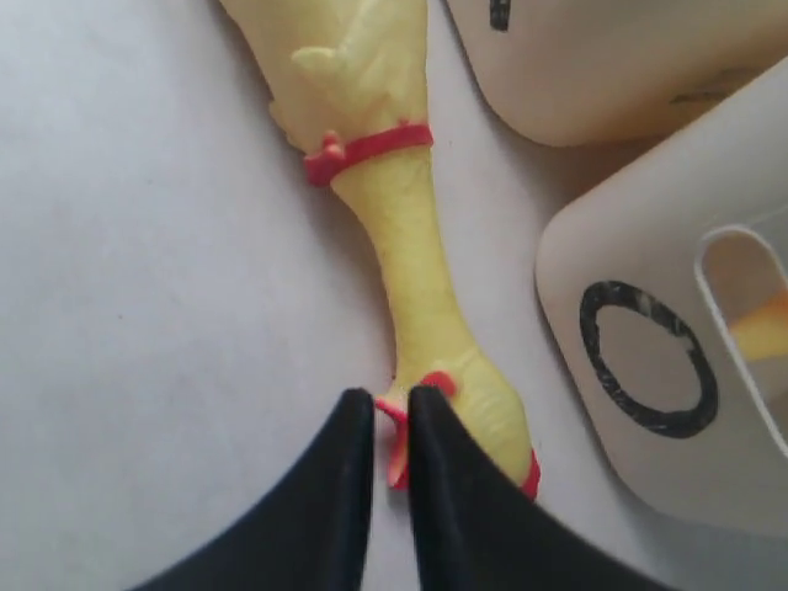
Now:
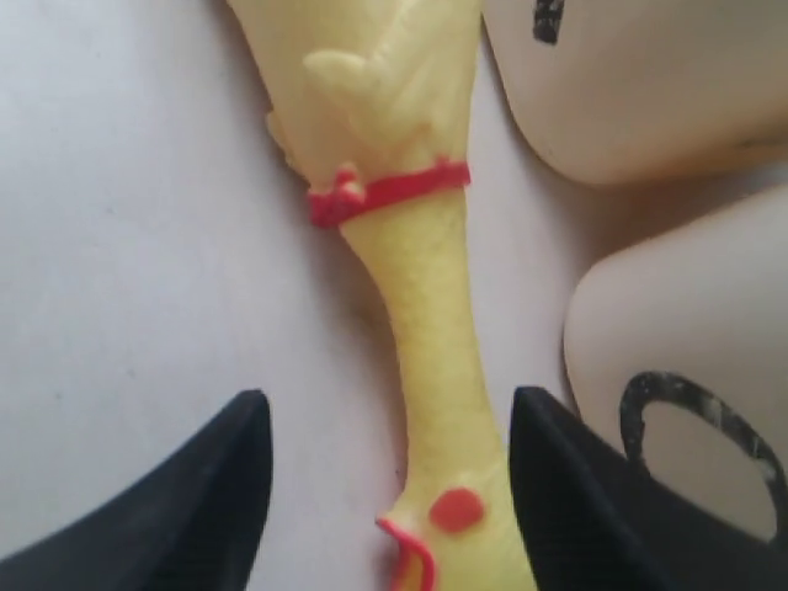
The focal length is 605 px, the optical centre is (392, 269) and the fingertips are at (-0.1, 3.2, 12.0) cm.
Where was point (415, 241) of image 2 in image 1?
[389, 187]
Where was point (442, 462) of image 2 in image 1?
[421, 353]
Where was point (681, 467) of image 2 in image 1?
[627, 356]
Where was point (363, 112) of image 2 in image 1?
[337, 89]
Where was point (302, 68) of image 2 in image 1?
[290, 62]
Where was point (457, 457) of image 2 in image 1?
[433, 348]
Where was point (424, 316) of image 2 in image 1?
[400, 244]
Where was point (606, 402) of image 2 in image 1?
[570, 316]
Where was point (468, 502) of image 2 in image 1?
[444, 382]
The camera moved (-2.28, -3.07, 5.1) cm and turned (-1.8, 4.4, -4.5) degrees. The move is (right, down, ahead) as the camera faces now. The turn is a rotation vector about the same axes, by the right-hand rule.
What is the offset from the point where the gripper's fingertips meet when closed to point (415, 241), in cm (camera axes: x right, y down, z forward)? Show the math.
In image 1: (389, 187)
Lens distortion: small
Corrected for the turn = (389, 187) rotated by (1.8, -4.4, 4.5) degrees = (350, 165)
Parallax in y = 165 - 241 = -76 px
Pixels from centre = 165 - 269 = -104 px
Depth = (focal length * move down - pixels from centre * move ahead) / parallax = (605 * (-3.07) - (-104) * 5.1) / (-76) = (-1857.35 - (-530.4)) / (-76) = -1326.95 / (-76) = 17.5 cm
Right of the camera = (x - centre x) * depth / focal length = (415 - 392) * 17.5 / 605 = 0.7 cm
Down from the camera = (y - centre y) * depth / focal length = (241 - 269) * 17.5 / 605 = -0.8 cm
From the fingertips = (right, down, depth) - fingertips = (0.7, -0.8, 17.5) - (-0.1, 3.2, 12.0) = (0.8, -4.0, 5.5) cm
Is that point where the fingertips would close? no
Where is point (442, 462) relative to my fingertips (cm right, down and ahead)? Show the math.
In image 1: (421, 353)
Lens distortion: small
Corrected for the turn = (421, 353) rotated by (1.8, -4.4, 4.5) degrees = (369, 334)
Parallax in y = 334 - 462 = -128 px
Pixels from centre = 334 - 269 = 65 px
Depth = (focal length * move down - pixels from centre * move ahead) / parallax = (605 * (-3.07) - 65 * 5.1) / (-128) = (-1857.35 - 331.5) / (-128) = -2188.85 / (-128) = 17.1 cm
Right of the camera = (x - centre x) * depth / focal length = (442 - 392) * 17.1 / 605 = 1.4 cm
Down from the camera = (y - centre y) * depth / focal length = (462 - 269) * 17.1 / 605 = 5.5 cm
From the fingertips = (right, down, depth) - fingertips = (1.4, 5.5, 17.1) - (-0.1, 3.2, 12.0) = (1.5, 2.3, 5.1) cm
Is that point where the fingertips would close? no
